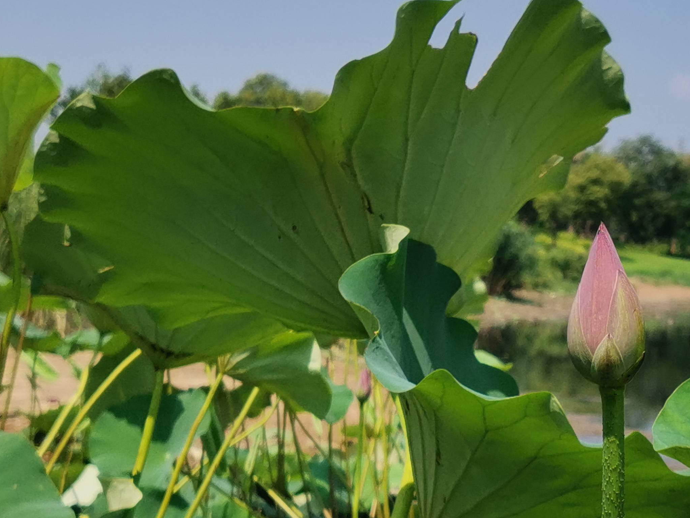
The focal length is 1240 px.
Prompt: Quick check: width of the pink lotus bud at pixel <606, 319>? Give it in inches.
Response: 1.8 inches.

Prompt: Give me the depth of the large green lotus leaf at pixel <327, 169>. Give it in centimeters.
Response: 84.3 centimeters.

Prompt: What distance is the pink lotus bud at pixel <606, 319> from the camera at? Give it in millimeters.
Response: 790 millimeters.

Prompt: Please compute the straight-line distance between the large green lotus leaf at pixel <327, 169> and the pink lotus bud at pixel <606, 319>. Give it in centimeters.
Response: 21.8 centimeters.

